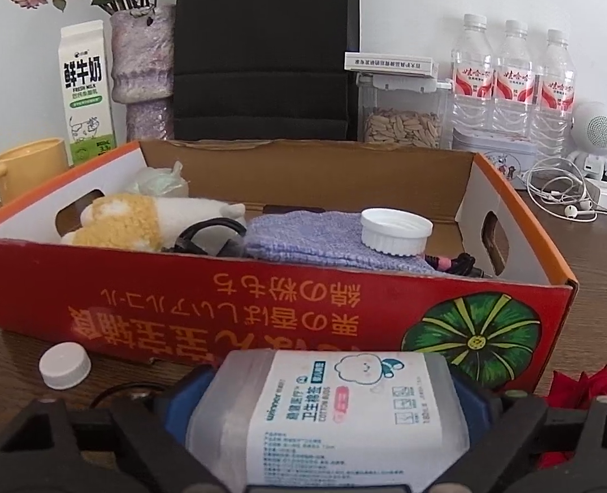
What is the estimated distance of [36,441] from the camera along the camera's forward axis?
0.070 metres

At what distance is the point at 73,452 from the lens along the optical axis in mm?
61

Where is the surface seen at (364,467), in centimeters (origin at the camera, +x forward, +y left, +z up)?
(9.3, -1.5, -5.5)

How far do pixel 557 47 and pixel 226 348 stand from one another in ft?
1.950

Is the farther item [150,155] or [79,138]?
[79,138]

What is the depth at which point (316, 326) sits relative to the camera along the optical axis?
0.555ft

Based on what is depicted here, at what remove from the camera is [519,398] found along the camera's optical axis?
0.284ft

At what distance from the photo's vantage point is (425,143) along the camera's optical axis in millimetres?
504

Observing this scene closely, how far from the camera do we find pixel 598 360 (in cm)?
19.9

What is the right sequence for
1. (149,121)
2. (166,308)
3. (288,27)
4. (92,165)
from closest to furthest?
(166,308) < (92,165) < (288,27) < (149,121)

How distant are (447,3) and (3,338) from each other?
25.78 inches

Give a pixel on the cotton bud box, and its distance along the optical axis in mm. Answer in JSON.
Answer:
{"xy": [344, 407], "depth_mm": 108}

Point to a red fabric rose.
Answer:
(593, 390)

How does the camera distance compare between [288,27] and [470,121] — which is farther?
[470,121]

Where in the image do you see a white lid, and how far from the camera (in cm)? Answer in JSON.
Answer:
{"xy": [395, 232], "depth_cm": 22.0}

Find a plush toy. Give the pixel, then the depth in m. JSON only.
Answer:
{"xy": [130, 221], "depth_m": 0.253}

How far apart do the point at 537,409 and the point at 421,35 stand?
60.2 centimetres

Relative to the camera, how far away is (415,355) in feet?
0.431

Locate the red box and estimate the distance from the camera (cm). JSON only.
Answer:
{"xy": [159, 305], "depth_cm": 18.1}

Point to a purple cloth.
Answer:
(306, 232)

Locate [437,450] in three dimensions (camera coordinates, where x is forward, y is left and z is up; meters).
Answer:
(0.093, -0.033, -0.051)

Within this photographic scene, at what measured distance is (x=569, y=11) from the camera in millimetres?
466

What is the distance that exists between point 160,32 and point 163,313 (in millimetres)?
517
